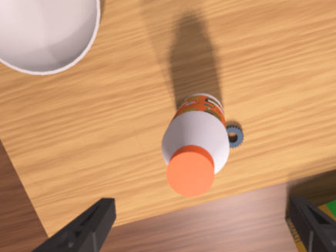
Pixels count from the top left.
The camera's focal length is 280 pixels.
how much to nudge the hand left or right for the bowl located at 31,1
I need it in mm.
My estimate is 182 mm left.

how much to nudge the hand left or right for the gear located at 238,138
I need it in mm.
My estimate is 41 mm right.

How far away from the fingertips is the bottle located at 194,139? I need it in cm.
About 6.9 cm.

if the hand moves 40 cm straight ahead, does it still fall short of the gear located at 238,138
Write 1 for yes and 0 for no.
0

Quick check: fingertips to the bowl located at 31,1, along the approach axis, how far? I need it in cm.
About 20.5 cm.

